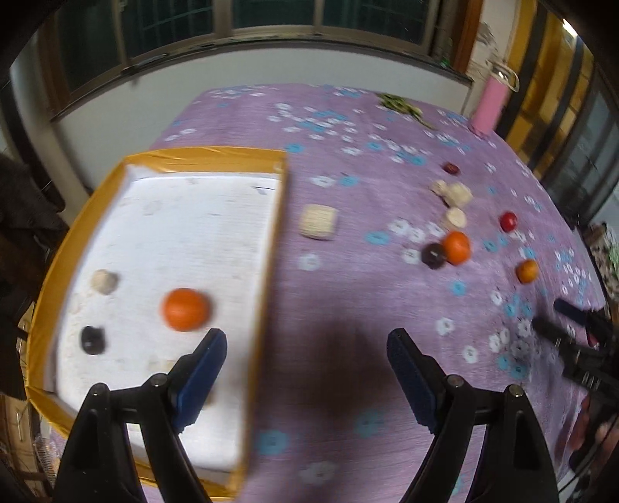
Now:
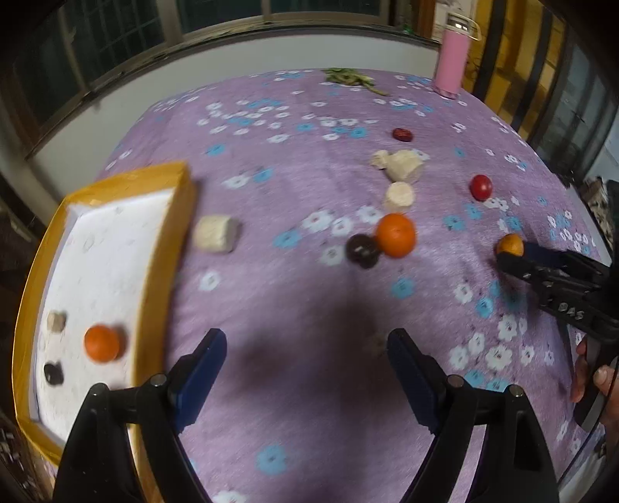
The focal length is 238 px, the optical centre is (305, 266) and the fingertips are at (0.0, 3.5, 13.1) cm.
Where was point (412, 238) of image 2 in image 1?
[468, 251]
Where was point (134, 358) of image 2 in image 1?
[252, 321]
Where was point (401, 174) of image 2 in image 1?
[457, 202]
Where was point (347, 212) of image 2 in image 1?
[419, 224]
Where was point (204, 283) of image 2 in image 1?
[303, 263]
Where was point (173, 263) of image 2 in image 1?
[275, 241]
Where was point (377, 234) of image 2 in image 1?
[445, 244]
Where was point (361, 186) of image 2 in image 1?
[426, 206]
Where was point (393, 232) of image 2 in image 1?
[457, 245]
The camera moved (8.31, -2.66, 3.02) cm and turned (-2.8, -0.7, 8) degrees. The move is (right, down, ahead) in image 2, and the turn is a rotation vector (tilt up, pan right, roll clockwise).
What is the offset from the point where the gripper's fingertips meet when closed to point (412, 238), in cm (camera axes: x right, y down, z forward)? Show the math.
Match in image 1: (468, 251)
Lens distortion: too large to triangulate
Depth by eye ≈ 16.6 cm
Right of the camera ≈ 8.0 cm
Down from the camera ≈ -2.1 cm
From the fingertips = (right, down, depth) - fingertips = (8.0, -2.1, 16.6) - (0.0, 3.5, 13.1) = (8.0, -5.6, 3.5) cm
Is that point where the fingertips would close? no
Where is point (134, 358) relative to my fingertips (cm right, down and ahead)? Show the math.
Match in image 1: (252, 321)
Lens distortion: too large to triangulate
Depth by eye ≈ 11.2 cm
Right of the camera ≈ -10.7 cm
Down from the camera ≈ 5.8 cm
From the fingertips = (right, down, depth) - fingertips = (-10.7, 5.8, 11.2) - (0.0, 3.5, 13.1) = (-10.7, 2.3, -1.9) cm
Is that point where the fingertips would close? no
